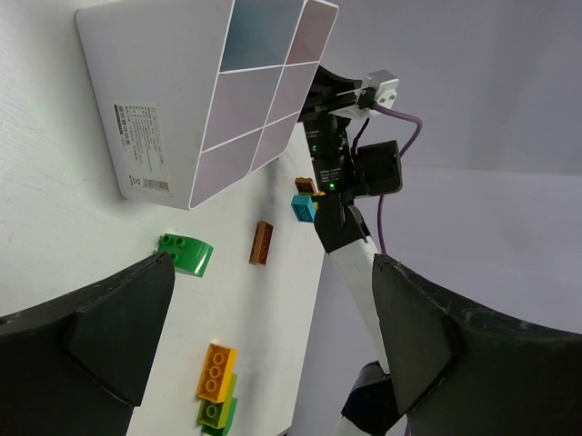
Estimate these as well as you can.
A person facing the same way as the camera: which side of the blue lego @ <304, 206> is the green lego @ <191, 253> on for them, right or left?
Left.
To lose sight of the green lego @ <191, 253> as quickly as possible by panning, which way should the camera go, left or right?
Right.
When rendering a z-buffer whose values increase with distance from the camera, which has the larger value, the blue lego @ <304, 206> or the green lego @ <191, 253>?
The blue lego.
Suppose scene points in front of the lens get negative z values. Which object's z is the minimum of the two, the blue lego @ <304, 206> or the green lego @ <191, 253>?
The blue lego.
